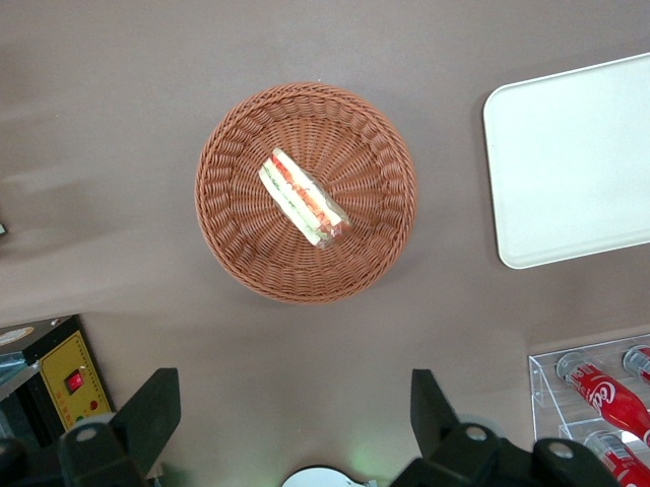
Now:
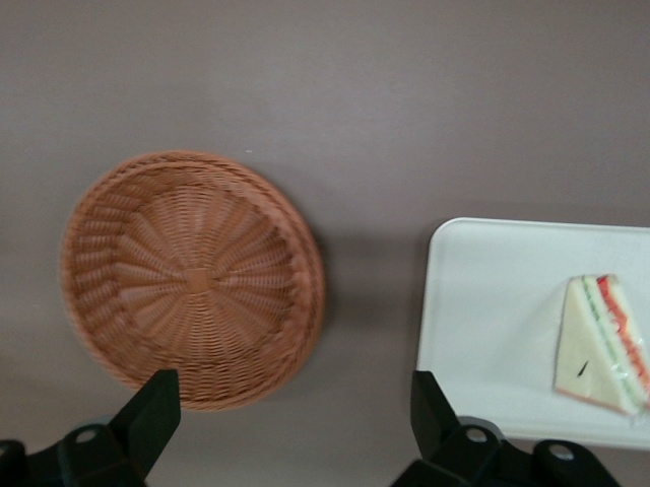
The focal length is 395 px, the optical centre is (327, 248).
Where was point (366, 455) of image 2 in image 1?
[469, 308]
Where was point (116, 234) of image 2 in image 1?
[228, 179]
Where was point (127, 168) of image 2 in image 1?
[235, 114]
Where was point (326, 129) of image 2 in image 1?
[378, 43]
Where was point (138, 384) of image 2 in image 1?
[281, 293]
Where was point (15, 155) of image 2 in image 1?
[127, 138]
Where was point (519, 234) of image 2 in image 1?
[552, 87]
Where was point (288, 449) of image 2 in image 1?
[406, 322]
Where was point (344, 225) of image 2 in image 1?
[410, 120]
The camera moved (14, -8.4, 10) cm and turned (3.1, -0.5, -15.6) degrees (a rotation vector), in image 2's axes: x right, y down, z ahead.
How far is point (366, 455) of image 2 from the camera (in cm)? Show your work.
Match in image 1: (469, 308)
Lens distortion: small
With the camera's turn undone = (469, 308) rotated by (-3.1, 0.5, 15.6) degrees = (450, 367)
Parallax in y = 367 - 455 = -88 px
Pixels from centre = 367 - 248 = 119 px
Depth = (focal length * move down - pixels from centre * move ahead) / parallax = (395 * (-8.4) - 119 * 10) / (-88) = (-3318 - 1190) / (-88) = -4508 / (-88) = 51.2 cm
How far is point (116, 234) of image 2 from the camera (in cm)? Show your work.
Match in image 1: (228, 179)
Lens distortion: small
With the camera's turn undone = (228, 179) rotated by (-3.1, 0.5, 15.6) degrees = (252, 177)
Parallax in x = 252 - 116 = 136 px
Pixels from centre = 252 - 327 = -75 px
Depth = (focal length * move right - pixels from centre * move ahead) / parallax = (395 * 14 - (-75) * 10) / 136 = (5530 - (-750)) / 136 = 6280 / 136 = 46.2 cm
